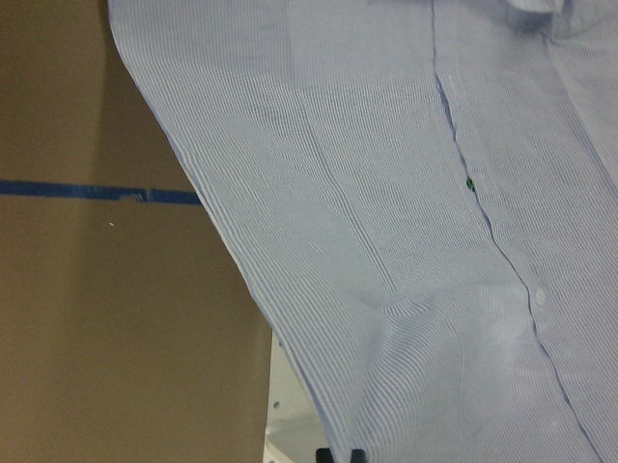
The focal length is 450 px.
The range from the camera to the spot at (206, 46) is 299 millimeters.
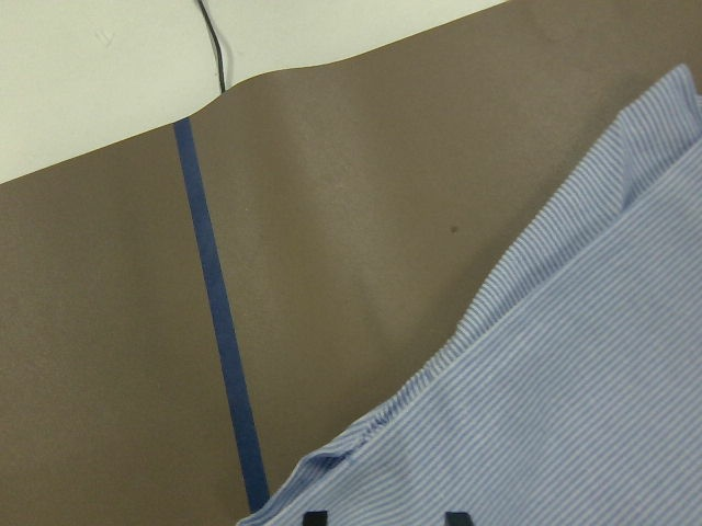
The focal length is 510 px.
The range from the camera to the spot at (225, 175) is 270 millimeters.
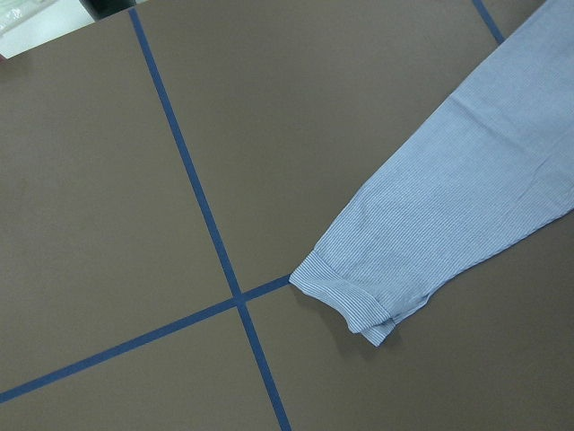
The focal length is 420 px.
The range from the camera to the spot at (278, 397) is 426 millimeters.
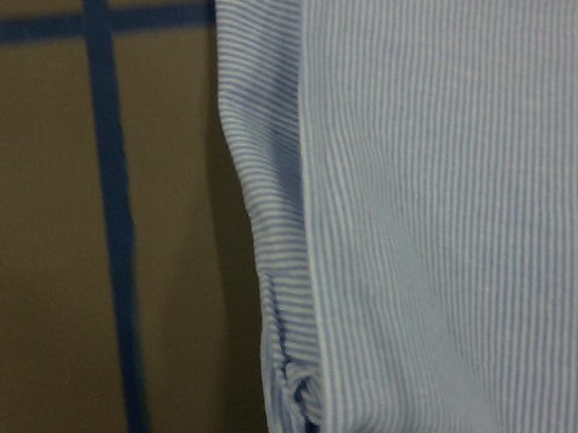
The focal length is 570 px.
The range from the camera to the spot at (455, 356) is 185 millimeters.
